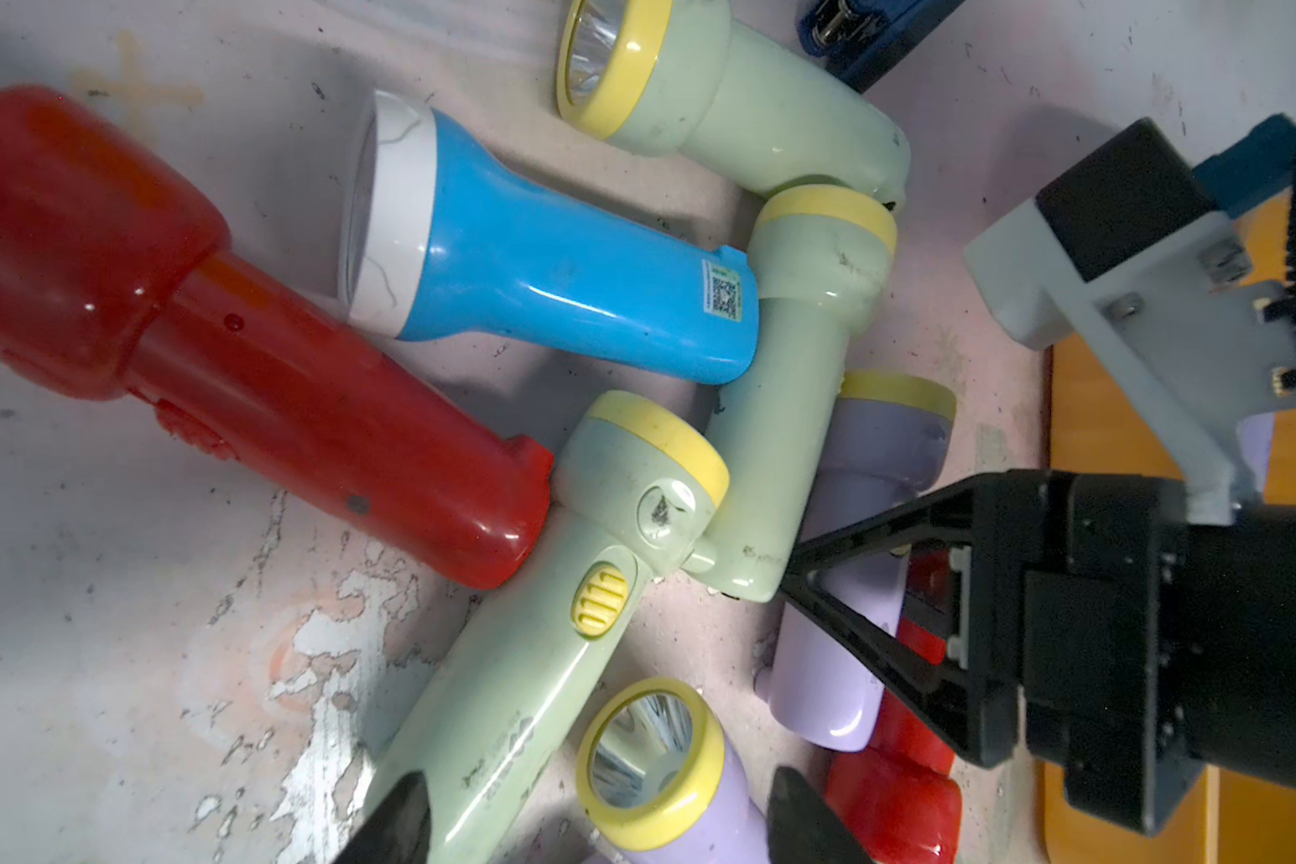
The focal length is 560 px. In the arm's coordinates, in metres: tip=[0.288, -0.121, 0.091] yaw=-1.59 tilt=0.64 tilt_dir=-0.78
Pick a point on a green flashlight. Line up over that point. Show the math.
Green flashlight: pixel (543, 676)
Going straight down, the gripper lands at: (511, 678)
Offset right in the picture: about 0.007 m
Offset up in the picture: about -0.001 m
Picture right, in the arm's axes = (cos(yaw), sin(yaw)) = (cos(-1.59), sin(-1.59)) = (-0.019, -1.000)
Picture up, in the arm's axes = (-sin(yaw), cos(yaw)) = (1.000, -0.019)
Move = offset right * picture right + offset up * picture up = 0.007 * (-0.019, -1.000) + (-0.001) * (1.000, -0.019) = (-0.001, -0.007) m
Goal = tip + move = (0.288, -0.121) + (-0.001, -0.007) = (0.287, -0.128) m
Distance to move = sqrt((-0.001)^2 + (-0.007)^2) = 0.007 m
Lined up already (within 0.02 m)? 0.007 < 0.02, so yes
